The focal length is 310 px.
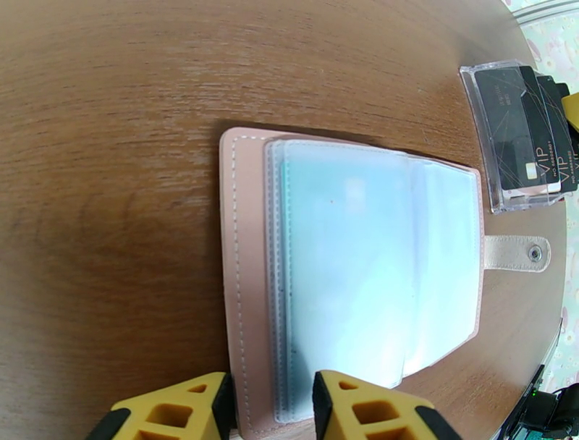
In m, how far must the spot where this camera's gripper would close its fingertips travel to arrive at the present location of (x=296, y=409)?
0.016

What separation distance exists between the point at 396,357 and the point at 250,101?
0.114m

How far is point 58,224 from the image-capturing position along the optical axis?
66mm

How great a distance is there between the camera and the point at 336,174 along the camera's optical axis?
0.319 feet

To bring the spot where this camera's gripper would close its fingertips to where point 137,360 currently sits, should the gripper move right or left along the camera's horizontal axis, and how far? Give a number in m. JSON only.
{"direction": "left", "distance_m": 0.043}

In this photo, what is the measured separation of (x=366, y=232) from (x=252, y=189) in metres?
0.043

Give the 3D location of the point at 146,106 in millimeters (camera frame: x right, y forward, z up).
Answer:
(-38, 77, 35)

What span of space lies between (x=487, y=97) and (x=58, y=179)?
0.226 metres

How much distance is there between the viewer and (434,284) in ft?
0.411

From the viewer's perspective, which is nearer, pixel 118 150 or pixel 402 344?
pixel 118 150

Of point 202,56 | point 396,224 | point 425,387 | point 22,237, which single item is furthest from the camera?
point 425,387

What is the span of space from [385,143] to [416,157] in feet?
0.056

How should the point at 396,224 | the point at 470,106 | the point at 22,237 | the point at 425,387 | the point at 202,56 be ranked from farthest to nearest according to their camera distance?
the point at 470,106
the point at 425,387
the point at 396,224
the point at 202,56
the point at 22,237

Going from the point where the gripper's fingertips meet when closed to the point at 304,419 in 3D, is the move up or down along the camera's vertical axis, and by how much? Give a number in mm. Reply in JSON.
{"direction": "down", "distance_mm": 21}

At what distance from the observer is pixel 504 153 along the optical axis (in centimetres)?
14.8

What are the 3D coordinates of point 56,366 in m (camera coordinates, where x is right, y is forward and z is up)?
(-0.066, 0.064, -0.041)

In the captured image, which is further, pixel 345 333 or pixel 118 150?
pixel 345 333

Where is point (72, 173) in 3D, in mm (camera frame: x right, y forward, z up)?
(-56, 68, 15)

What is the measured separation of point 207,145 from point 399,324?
9.9cm

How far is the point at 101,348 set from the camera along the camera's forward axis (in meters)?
0.071

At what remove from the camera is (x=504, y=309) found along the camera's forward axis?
0.589 ft

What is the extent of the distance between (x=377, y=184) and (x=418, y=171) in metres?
0.029

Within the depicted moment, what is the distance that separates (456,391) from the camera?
0.497 feet

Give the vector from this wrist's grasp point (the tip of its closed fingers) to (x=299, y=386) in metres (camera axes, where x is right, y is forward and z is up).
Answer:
(0.005, 0.003, -0.005)

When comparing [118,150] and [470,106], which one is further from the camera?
[470,106]

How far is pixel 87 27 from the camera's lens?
0.065m

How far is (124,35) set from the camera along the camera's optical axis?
2.80 inches
